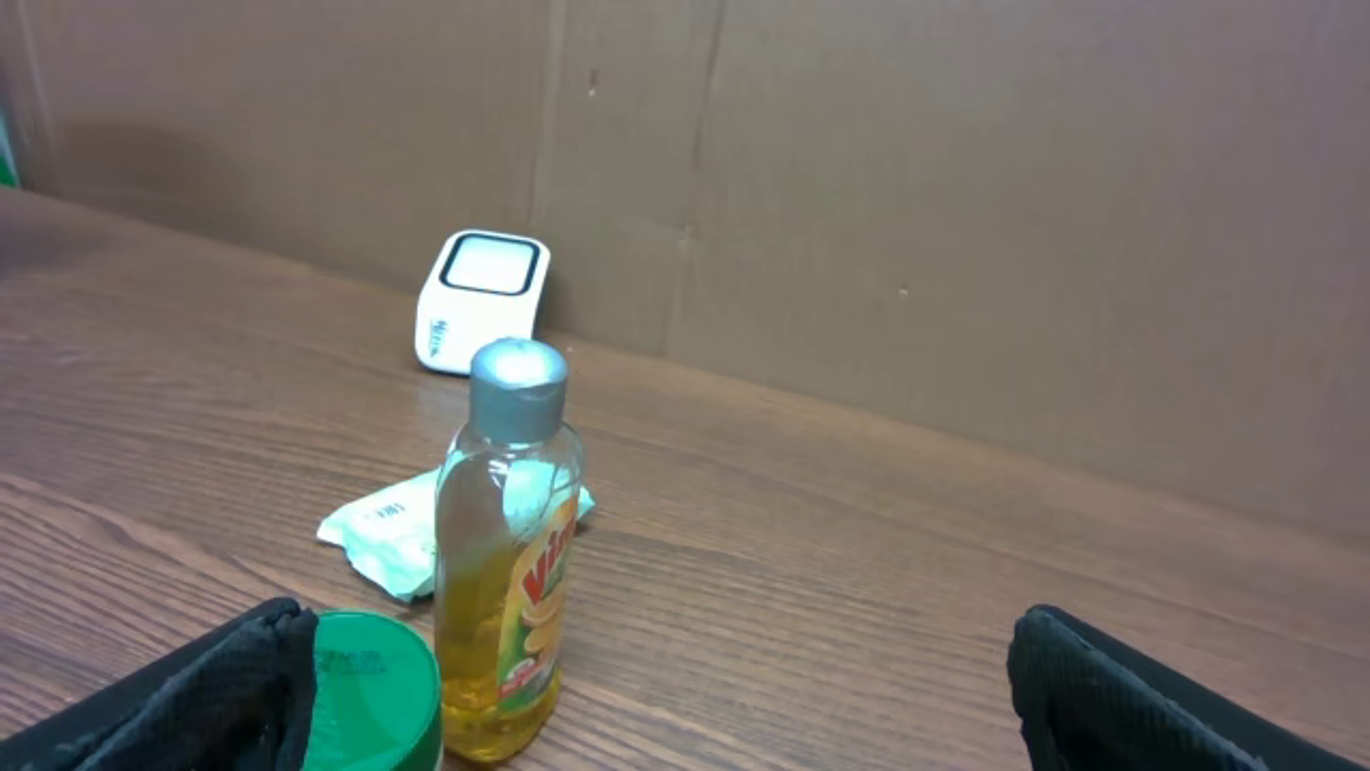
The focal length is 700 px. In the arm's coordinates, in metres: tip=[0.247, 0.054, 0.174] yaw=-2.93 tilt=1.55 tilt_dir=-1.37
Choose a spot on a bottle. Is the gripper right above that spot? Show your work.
Bottle: at (510, 470)
Going straight down, the gripper lands: below the image
Gap right in the image ≈ -0.045 m
Gap up in the image ≈ 0.119 m
Image right, in the arm's axes = (cos(yaw), sin(yaw)) = (cos(-2.93), sin(-2.93)) = (-0.978, -0.210)
Image up, in the arm's axes = (-sin(yaw), cos(yaw)) = (0.210, -0.978)
Move = gap right × image right + gap up × image up = -0.045 × (-0.978, -0.210) + 0.119 × (0.210, -0.978) = (0.069, -0.107) m
Target = tip + move = (0.247, 0.054) + (0.069, -0.107) = (0.316, -0.053) m
Length of the move = √(0.069² + (-0.107)²) = 0.127 m
Lined up (within 0.02 m)? 0.127 ≥ 0.02, so no
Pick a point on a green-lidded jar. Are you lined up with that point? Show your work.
Green-lidded jar: at (377, 718)
Going straight down, the gripper lands: below the image
Gap right in the image ≈ -0.066 m
Gap up in the image ≈ 0.060 m
Image right, in the arm's axes = (cos(yaw), sin(yaw)) = (cos(-2.93), sin(-2.93)) = (-0.978, -0.210)
Image up, in the arm's axes = (-sin(yaw), cos(yaw)) = (0.210, -0.978)
Move = gap right × image right + gap up × image up = -0.066 × (-0.978, -0.210) + 0.060 × (0.210, -0.978) = (0.077, -0.045) m
Target = tip + move = (0.247, 0.054) + (0.077, -0.045) = (0.324, 0.009) m
Length of the move = √(0.077² + (-0.045)²) = 0.089 m
Lined up (within 0.02 m)? 0.089 ≥ 0.02, so no
